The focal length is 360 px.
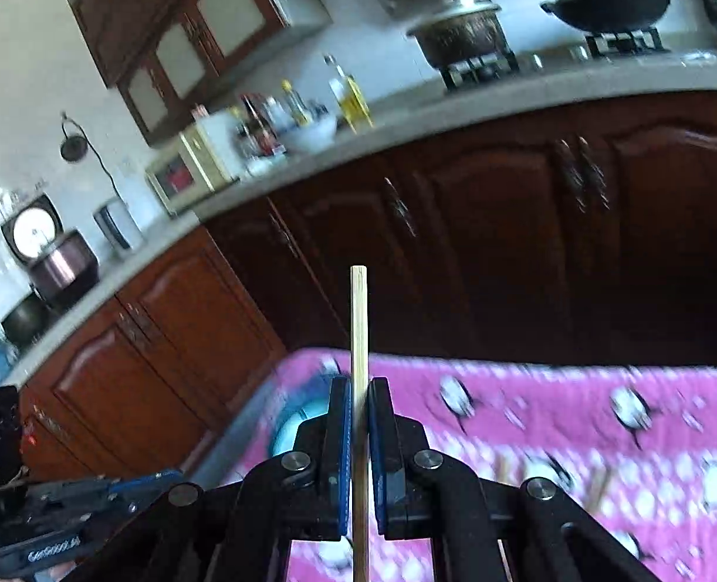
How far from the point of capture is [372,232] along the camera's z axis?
909 mm

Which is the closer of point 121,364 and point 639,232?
point 639,232

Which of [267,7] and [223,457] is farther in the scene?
[223,457]

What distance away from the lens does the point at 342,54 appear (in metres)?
1.14

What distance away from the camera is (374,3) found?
960 mm

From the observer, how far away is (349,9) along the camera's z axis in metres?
1.01

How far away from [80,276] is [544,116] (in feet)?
4.33

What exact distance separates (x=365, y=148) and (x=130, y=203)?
1.33 metres

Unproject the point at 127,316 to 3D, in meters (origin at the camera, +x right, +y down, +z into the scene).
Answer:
(-0.736, 0.079, 0.987)

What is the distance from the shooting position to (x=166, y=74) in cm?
118.3

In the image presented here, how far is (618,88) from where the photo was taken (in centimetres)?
41.8

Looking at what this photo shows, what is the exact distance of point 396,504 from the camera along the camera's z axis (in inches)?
2.71

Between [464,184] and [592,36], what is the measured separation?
0.54m

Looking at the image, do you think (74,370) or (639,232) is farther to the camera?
(74,370)

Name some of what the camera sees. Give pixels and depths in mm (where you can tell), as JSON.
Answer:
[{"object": "counter", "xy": [465, 105], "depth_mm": 587}, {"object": "wok", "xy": [612, 7]}]

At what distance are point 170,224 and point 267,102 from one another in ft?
1.94

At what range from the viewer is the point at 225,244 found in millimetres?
1235

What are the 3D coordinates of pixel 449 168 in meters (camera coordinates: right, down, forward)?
(0.188, -0.254, 0.705)
